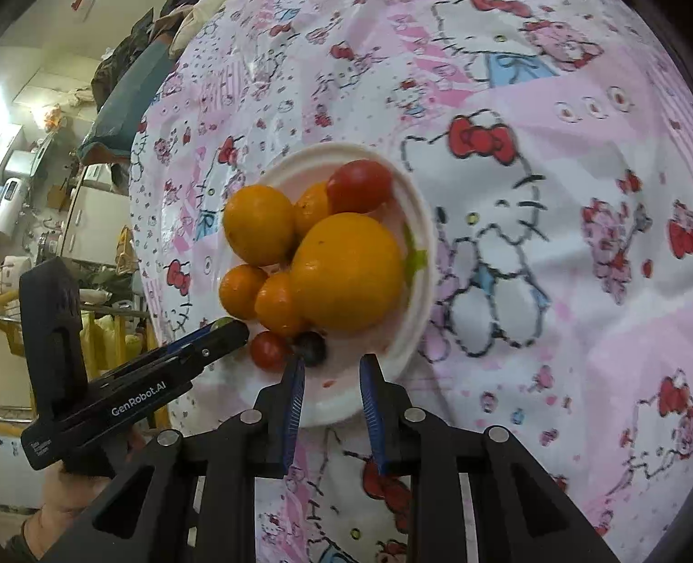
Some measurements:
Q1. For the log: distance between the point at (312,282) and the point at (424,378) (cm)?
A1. 7.6 cm

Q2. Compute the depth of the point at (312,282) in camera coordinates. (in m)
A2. 0.137 m

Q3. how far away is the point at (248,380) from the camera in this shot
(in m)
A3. 0.192 m

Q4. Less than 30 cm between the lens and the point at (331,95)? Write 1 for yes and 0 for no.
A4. 1

